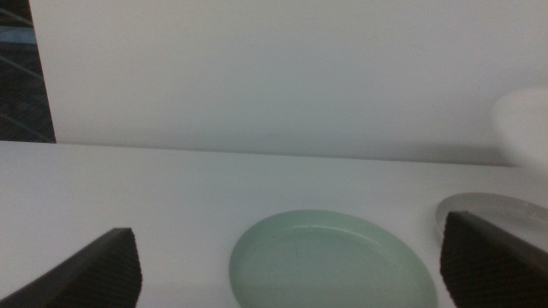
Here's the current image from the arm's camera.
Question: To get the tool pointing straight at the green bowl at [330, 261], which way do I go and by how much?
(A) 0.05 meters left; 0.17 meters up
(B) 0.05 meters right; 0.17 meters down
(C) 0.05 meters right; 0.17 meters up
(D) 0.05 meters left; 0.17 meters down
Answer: B

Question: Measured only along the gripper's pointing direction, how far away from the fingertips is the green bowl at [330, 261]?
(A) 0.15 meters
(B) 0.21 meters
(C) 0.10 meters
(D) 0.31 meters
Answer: B

